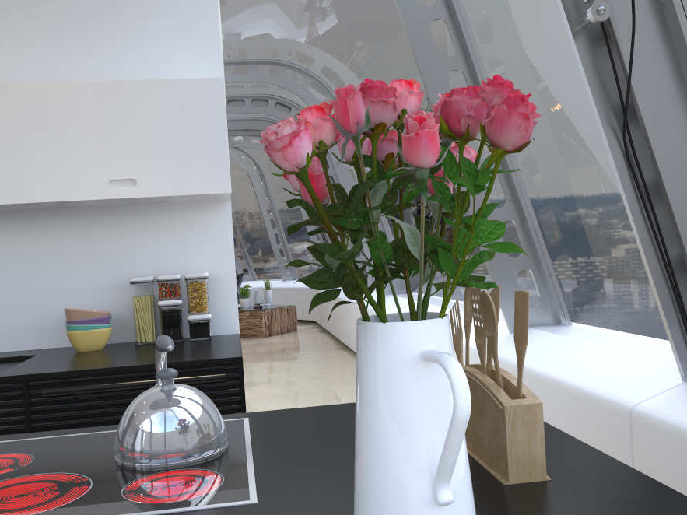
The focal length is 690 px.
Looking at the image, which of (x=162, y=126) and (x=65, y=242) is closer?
(x=162, y=126)

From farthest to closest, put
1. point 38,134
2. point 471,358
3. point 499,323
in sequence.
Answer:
point 499,323, point 471,358, point 38,134

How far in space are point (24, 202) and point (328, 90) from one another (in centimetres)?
475

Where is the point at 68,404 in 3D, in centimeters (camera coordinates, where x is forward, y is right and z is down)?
(251, -101, 54)

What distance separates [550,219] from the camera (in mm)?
3668

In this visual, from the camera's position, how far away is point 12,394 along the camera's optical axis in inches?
97.4

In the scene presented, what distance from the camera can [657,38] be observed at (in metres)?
2.31

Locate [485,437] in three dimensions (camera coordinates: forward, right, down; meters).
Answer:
(1.17, 0.24, 0.30)

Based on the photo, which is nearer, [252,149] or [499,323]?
[499,323]

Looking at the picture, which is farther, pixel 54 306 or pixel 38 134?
pixel 54 306

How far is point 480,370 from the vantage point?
1.30 metres

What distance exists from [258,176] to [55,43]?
958 centimetres

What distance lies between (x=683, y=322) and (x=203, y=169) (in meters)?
2.00

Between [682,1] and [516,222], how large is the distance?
1795 millimetres

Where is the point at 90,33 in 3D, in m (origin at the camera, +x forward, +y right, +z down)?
(3.30, -1.21, -1.07)

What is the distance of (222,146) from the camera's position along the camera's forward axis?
3.06m

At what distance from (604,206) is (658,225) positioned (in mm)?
754

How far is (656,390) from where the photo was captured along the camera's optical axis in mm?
2442

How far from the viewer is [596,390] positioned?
2651 millimetres

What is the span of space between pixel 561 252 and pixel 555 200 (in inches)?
12.2

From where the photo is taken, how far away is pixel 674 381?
2463 millimetres

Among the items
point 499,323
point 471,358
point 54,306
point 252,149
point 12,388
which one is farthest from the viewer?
point 252,149

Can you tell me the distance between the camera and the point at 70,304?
328 centimetres
